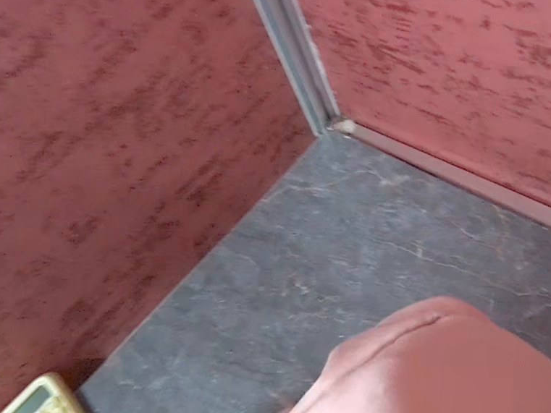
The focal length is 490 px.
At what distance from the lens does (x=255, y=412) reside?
493 millimetres

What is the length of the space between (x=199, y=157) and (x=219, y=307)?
0.628 ft

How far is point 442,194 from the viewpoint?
0.561 m

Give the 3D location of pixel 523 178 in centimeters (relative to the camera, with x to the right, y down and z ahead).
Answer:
(27.8, -3.1, 51.6)

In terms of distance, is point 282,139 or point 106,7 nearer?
point 106,7

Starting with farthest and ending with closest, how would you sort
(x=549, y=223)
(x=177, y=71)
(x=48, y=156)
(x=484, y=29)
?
(x=177, y=71) → (x=48, y=156) → (x=549, y=223) → (x=484, y=29)

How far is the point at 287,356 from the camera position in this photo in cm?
51.9

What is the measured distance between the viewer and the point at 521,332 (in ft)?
1.373

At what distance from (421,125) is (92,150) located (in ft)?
1.250

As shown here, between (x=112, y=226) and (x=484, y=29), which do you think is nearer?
(x=484, y=29)

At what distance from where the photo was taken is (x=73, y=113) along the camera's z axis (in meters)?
0.575

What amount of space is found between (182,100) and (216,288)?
216mm

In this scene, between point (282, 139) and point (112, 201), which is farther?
point (282, 139)

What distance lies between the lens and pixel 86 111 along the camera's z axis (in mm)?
581

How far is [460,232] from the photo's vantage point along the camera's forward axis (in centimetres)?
51.7

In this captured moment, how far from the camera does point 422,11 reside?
47.8cm

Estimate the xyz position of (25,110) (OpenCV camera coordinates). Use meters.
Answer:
(-0.236, -0.082, 0.548)

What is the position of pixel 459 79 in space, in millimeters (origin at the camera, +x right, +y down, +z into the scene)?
(191, -122, 496)

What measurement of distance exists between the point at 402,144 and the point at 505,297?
0.846 ft

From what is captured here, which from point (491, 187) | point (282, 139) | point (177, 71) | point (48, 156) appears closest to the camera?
point (491, 187)

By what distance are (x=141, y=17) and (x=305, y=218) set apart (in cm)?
27.0

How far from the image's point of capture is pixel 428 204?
561 millimetres

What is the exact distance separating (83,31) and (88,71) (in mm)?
35
